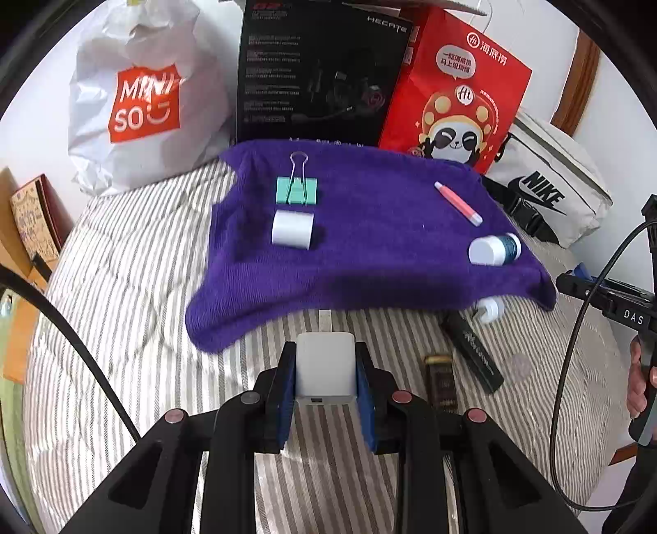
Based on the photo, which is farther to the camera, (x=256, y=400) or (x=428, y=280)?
(x=428, y=280)

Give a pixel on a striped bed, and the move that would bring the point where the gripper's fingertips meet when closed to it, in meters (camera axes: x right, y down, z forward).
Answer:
[123, 288], offset (-0.175, -0.032, 0.039)

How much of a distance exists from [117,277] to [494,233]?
43.8 centimetres

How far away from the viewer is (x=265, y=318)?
174 mm

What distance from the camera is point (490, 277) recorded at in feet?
0.634

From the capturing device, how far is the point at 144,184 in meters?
0.242

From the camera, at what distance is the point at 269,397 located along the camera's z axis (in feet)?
0.256

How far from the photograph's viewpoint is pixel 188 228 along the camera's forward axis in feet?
0.714

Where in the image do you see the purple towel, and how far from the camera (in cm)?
[370,247], 22.8 cm

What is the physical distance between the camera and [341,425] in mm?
142

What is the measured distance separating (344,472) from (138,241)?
26.5 centimetres

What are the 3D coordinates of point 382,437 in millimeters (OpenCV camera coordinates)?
(17, 46, 64)

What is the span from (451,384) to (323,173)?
0.266m

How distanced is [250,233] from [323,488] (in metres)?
0.187

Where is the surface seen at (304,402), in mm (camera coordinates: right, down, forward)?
(-9, 52, 103)

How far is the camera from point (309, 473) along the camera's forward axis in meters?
0.120

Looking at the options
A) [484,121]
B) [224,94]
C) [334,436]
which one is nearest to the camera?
[334,436]

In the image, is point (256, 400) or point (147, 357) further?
point (147, 357)

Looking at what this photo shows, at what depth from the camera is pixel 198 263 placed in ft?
0.644
